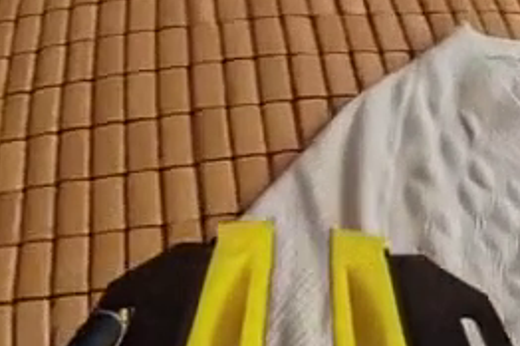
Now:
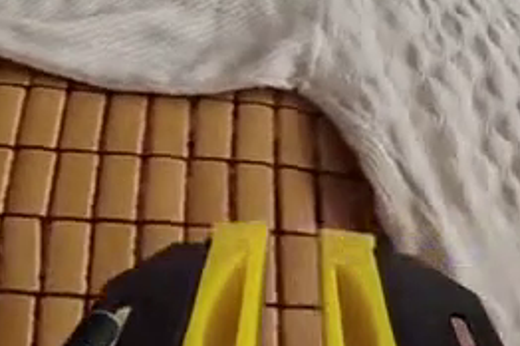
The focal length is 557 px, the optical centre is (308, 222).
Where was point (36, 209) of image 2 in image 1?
out of view
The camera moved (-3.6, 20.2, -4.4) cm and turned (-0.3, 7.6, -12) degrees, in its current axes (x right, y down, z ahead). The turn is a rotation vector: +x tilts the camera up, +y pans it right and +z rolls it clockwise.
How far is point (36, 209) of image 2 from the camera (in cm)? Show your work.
In image 1: out of view, so can't triangulate
Depth by eye ≈ 27.6 cm
